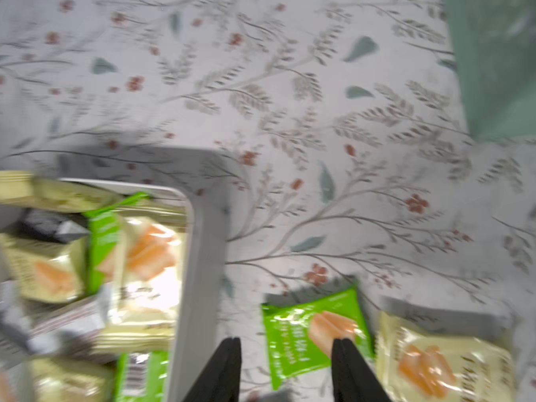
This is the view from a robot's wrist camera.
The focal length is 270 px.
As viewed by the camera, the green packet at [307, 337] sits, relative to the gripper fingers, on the right.
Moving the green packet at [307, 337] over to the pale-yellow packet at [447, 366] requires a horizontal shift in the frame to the right.
